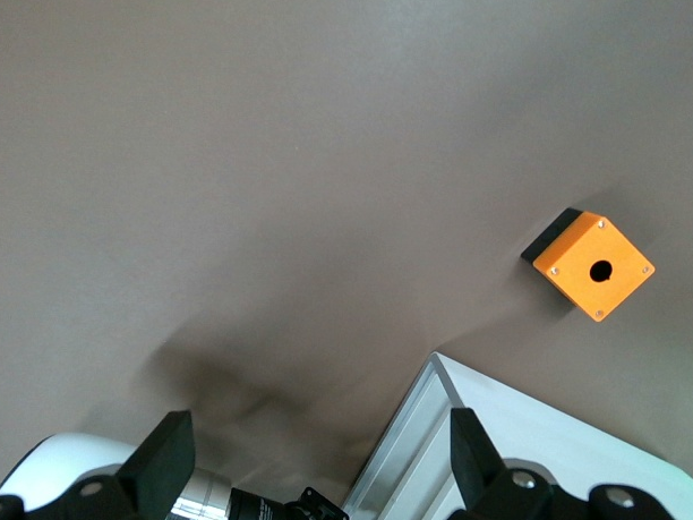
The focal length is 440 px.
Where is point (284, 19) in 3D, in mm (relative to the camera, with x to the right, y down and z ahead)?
(-57, -220, 398)

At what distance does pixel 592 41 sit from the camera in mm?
405

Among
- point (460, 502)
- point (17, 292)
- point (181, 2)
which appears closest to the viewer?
point (460, 502)

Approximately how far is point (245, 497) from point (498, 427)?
0.735 ft

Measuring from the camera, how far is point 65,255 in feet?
1.491

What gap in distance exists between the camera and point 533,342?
0.486m

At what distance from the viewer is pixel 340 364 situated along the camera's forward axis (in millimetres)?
491

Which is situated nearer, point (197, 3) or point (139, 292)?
point (197, 3)

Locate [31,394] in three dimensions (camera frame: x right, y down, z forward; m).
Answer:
(-0.358, 0.153, 0.497)

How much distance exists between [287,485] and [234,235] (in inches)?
12.37

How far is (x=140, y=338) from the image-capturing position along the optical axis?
0.480 m

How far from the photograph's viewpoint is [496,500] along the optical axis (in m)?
0.097

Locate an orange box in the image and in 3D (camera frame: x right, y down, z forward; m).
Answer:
(590,265), at (0.225, 0.005, 0.399)

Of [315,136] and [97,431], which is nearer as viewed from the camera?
[315,136]

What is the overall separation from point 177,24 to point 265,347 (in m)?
0.330

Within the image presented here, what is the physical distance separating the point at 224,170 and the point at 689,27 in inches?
18.10

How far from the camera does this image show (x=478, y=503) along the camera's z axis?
0.096m

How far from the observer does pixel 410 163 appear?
1.424 ft
